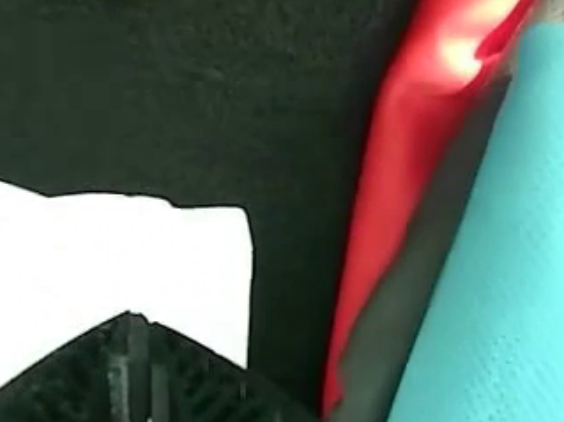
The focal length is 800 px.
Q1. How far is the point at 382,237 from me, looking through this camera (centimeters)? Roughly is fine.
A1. The depth is 18 centimeters.

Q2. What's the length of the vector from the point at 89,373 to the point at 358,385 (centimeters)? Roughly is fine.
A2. Just about 7 centimeters.

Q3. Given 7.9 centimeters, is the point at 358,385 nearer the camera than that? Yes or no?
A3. no

